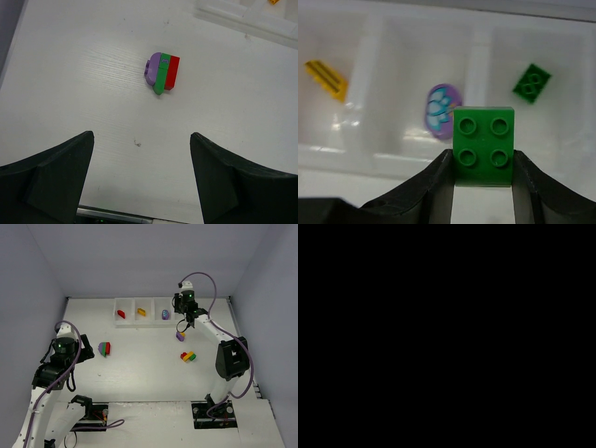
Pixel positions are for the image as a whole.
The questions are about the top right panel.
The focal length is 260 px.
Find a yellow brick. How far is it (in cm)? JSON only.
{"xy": [327, 79], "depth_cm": 31.1}
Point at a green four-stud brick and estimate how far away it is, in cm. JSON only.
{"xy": [485, 145], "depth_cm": 13.2}
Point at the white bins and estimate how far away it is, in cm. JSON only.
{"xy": [478, 54], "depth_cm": 27.2}
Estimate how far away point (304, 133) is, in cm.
32.5
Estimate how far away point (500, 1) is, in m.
0.382
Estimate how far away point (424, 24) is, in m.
0.294
